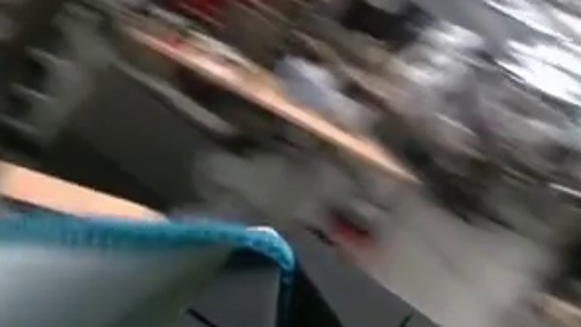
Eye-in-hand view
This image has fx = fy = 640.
the camera and pixel (x=130, y=101) more than 3 m apart?
No
Give an estimate of the distance between pixel (x=497, y=50) and pixel (x=245, y=83). (Unit: m) Leave out the unit.
2.42
In this picture, how far from the camera is pixel (x=493, y=257)? (Unit: m) Leave out the unit.
4.43
Pixel (x=245, y=83): more than 2 m from the lens or not?
Yes
Kindly provide the distance between pixel (x=296, y=302) and pixel (x=130, y=101). (Unit: m) Leave out the unit.
2.19
